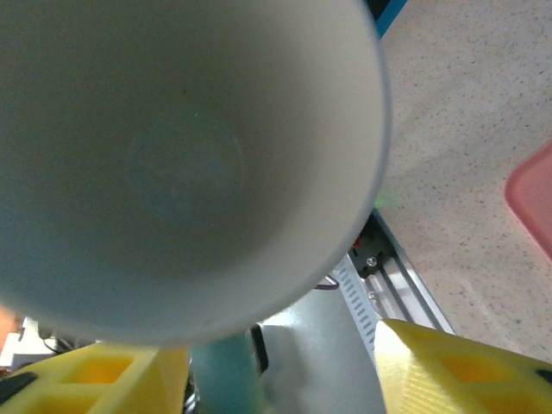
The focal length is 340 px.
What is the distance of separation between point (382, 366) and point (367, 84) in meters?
0.069

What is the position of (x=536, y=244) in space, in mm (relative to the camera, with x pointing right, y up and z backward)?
(262, -34, -338)

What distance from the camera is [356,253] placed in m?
0.533

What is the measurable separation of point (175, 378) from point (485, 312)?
386 millimetres

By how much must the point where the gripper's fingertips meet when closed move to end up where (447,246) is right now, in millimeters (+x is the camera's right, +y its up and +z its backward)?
(210, -10, -326)

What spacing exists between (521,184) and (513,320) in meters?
0.143

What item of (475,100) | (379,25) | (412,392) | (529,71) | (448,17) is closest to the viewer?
(412,392)

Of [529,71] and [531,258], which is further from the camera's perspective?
[529,71]

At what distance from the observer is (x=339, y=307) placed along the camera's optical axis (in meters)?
0.550

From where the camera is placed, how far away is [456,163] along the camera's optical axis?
434 mm

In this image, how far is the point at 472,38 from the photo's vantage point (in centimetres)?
45.7

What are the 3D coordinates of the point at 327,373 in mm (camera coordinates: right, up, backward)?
(80, -260, -538)

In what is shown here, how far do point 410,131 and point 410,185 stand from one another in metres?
0.089

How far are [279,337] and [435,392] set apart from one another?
25.67 inches

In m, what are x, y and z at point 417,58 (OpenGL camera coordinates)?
(0.224, 0.243, -0.534)

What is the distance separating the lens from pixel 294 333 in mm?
632

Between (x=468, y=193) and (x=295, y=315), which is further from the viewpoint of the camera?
(x=295, y=315)

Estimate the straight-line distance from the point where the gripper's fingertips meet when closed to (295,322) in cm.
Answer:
57.4

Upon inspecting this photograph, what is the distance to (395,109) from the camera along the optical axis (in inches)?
21.60

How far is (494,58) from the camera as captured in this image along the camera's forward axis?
0.423 meters

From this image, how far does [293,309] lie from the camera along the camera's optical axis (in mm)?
653

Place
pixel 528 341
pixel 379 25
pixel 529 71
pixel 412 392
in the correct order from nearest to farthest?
pixel 412 392
pixel 528 341
pixel 529 71
pixel 379 25

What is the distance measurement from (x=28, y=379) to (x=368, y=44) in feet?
0.286

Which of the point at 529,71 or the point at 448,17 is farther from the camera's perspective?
the point at 448,17

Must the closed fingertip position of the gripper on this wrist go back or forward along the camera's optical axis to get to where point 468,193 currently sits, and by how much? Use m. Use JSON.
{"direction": "forward", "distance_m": 0.318}

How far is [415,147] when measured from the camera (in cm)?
49.6

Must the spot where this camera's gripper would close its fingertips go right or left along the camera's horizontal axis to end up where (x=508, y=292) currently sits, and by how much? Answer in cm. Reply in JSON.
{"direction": "right", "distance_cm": 24.0}
